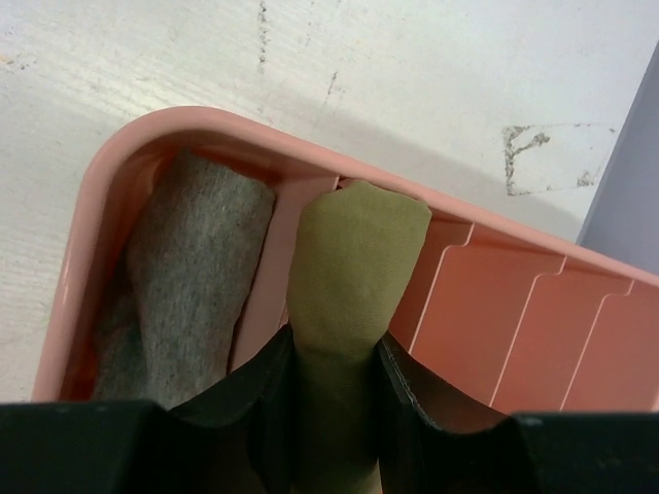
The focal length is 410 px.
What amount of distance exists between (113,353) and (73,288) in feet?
0.172

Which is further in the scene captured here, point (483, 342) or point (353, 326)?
point (483, 342)

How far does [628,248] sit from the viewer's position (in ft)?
1.052

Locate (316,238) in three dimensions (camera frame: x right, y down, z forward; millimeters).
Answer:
(-6, -4, 118)

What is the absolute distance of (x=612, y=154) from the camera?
30.6cm

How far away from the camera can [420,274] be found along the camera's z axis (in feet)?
0.554

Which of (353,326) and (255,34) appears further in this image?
(255,34)

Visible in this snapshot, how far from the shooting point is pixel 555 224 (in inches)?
11.42

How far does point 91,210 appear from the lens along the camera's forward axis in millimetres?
93

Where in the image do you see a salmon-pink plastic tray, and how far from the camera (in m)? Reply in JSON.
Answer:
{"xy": [515, 319], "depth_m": 0.199}

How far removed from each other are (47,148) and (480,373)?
22.5 centimetres

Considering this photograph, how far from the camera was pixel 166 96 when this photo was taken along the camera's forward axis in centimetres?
16.9

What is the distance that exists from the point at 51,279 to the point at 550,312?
0.876 feet

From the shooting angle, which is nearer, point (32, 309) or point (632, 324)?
point (32, 309)

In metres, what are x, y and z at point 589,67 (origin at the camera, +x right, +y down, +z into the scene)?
(0.170, -0.126, 0.270)

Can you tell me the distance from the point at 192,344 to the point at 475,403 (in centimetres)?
10.5

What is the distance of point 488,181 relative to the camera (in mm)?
254

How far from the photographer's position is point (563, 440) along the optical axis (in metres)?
0.032
